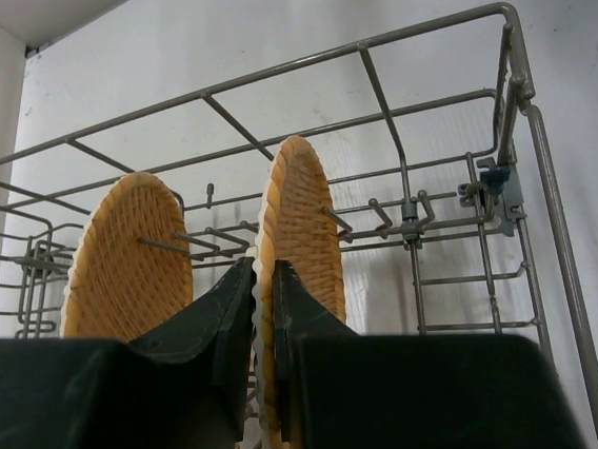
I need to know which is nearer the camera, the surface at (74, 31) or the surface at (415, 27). The surface at (415, 27)
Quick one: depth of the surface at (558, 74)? 313 mm
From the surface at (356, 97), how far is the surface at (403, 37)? 197 mm
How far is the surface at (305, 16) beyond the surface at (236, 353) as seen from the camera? 340 mm
